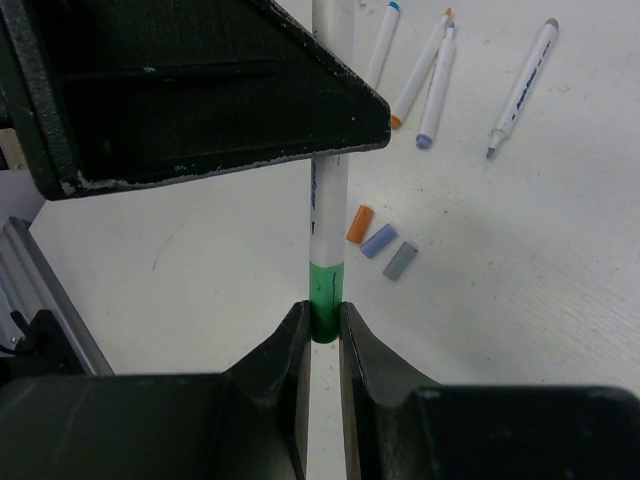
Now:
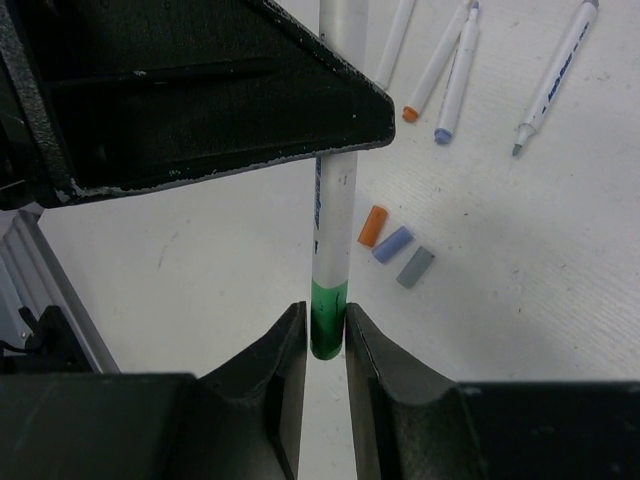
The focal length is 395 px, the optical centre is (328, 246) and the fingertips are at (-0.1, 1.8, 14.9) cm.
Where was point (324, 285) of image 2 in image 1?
[322, 265]
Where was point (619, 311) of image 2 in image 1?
[582, 295]
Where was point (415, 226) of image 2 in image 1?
[399, 224]
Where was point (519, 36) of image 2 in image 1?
[490, 52]
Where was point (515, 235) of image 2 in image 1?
[490, 230]
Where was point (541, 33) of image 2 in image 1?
[509, 50]
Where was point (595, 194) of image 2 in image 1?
[559, 191]
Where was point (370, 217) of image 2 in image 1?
[357, 216]
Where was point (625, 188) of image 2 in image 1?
[585, 186]
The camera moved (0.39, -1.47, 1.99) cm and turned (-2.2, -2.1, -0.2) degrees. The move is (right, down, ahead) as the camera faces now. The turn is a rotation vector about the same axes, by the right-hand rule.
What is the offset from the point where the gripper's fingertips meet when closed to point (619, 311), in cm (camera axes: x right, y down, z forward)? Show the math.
Same point in image 1: (582, 295)
Lens distortion: small
With the camera's turn undone = (582, 295) rotated by (2.2, 2.1, 0.2) degrees = (602, 282)
Disparity in y = 282 - 311 = -29 px
Pixels from centre = 282 - 246 = 36 px
Depth = (focal length × move down - pixels from centre × move ahead) / disparity = (395 × (-1.47) - 36 × 1.99) / (-29) = (-580.65 - 71.64) / (-29) = -652.29 / (-29) = 22.5 cm
Right of the camera ≈ 16.9 cm
Down from the camera ≈ 3.8 cm
Offset = (right, down, depth) - fingertips = (16.9, 3.8, 22.5) - (-0.1, 1.8, 14.9) = (17.0, 2.0, 7.6) cm
Is that point where the fingertips would close? no
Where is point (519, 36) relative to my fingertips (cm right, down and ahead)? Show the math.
Same point in image 1: (490, 52)
Lens distortion: small
With the camera's turn undone = (490, 52) rotated by (2.2, 2.1, 0.2) degrees = (511, 30)
Disparity in x = 511 - 519 = -8 px, too small to triangulate
Estimated depth ≈ 27.8 cm
Right of the camera ≈ 13.7 cm
Down from the camera ≈ -15.0 cm
Offset = (right, down, depth) - fingertips = (13.7, -15.0, 27.8) - (-0.1, 1.8, 14.9) = (13.8, -16.8, 12.9) cm
Is that point where the fingertips would close? no
